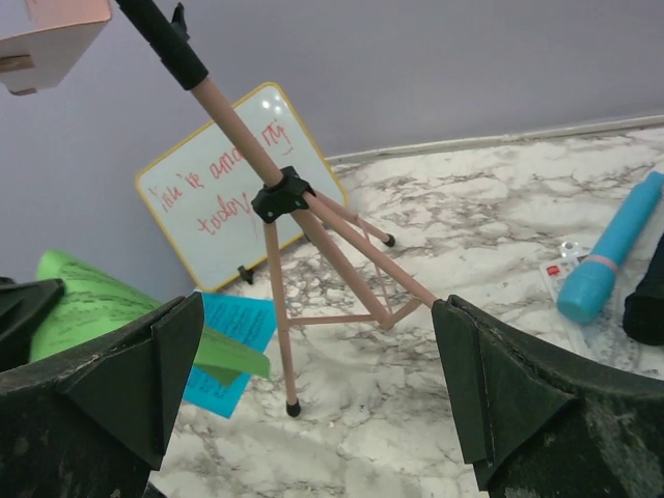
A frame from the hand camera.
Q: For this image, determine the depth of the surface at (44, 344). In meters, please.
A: ~0.307 m
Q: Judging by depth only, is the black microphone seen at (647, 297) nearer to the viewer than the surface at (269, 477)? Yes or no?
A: yes
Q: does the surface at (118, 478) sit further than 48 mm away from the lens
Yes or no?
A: yes
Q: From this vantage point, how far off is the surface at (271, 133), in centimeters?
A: ~76.6 cm
